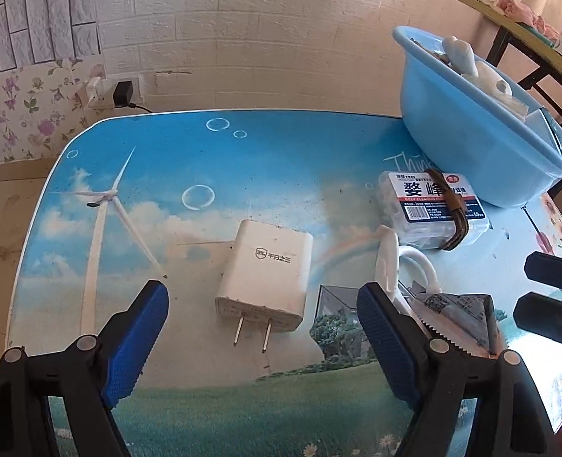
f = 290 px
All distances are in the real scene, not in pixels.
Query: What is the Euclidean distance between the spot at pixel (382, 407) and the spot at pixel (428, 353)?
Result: 7.2 cm
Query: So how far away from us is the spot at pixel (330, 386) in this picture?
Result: 12.3 cm
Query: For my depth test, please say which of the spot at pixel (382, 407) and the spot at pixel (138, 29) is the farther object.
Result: the spot at pixel (138, 29)
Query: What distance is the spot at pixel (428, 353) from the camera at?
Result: 7.1 cm
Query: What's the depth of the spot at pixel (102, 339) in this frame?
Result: 6.9 cm
